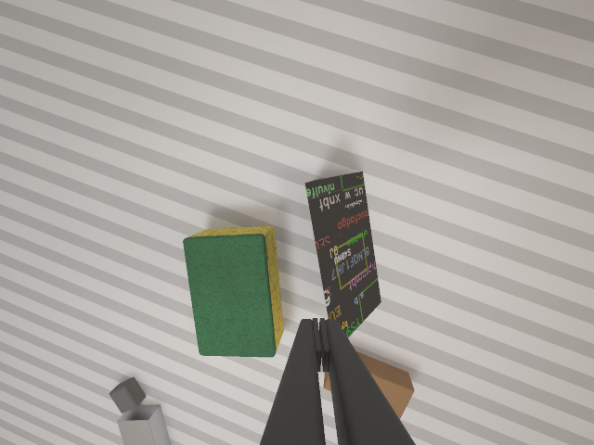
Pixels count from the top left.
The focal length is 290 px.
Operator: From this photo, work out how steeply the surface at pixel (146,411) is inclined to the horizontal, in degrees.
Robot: 90
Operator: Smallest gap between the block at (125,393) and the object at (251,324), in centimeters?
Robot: 11.4
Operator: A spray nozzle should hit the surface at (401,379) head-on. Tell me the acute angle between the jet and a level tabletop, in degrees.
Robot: 0
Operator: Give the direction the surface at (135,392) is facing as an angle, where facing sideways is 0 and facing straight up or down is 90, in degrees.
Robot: 1
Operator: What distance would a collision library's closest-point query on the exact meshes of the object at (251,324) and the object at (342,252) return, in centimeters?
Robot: 4.2
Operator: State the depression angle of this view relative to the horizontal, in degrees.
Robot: 77
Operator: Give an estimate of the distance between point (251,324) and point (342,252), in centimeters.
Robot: 9.4
